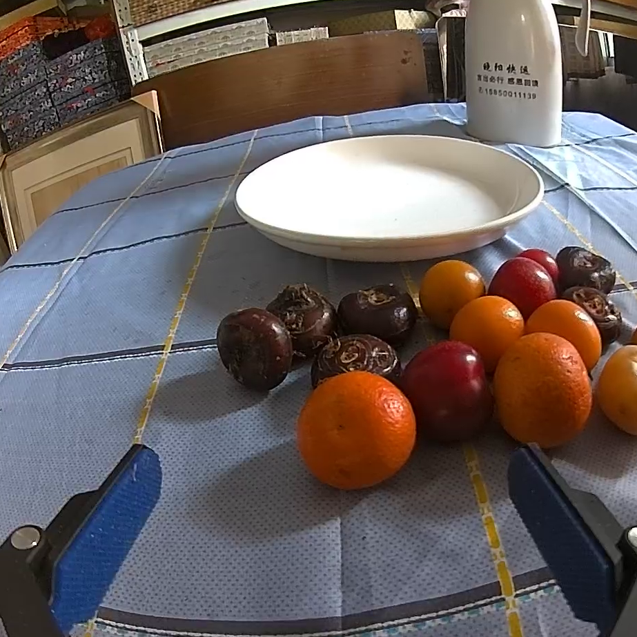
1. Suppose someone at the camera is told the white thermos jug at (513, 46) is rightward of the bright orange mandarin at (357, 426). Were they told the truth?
yes
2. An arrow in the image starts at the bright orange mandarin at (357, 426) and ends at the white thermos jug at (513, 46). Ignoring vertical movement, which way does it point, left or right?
right
